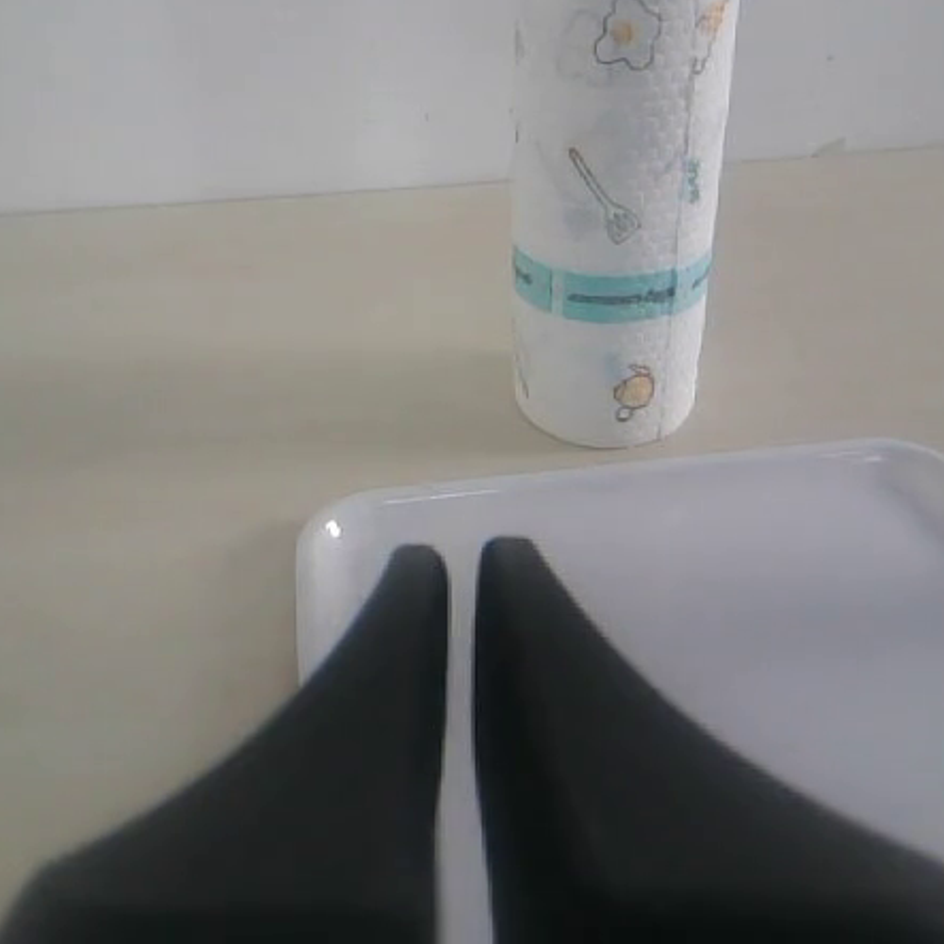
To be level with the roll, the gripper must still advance 11.0in.
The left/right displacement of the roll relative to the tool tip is 2.2in to the right.
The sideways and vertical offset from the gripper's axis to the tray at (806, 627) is 4.5in to the right and 5.1in down.
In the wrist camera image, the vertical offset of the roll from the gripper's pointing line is 0.4in up.
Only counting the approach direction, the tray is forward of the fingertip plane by 8.0in.
